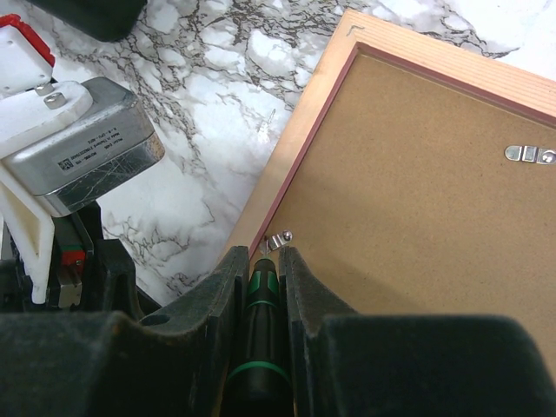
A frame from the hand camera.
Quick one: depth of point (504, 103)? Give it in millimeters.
About 174mm
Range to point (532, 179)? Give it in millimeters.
About 171mm
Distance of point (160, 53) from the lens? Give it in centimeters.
About 24.9cm
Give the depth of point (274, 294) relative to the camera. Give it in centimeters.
About 11.4cm
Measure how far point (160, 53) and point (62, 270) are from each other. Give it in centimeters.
About 18.8cm
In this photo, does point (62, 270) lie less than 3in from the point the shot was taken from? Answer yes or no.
No
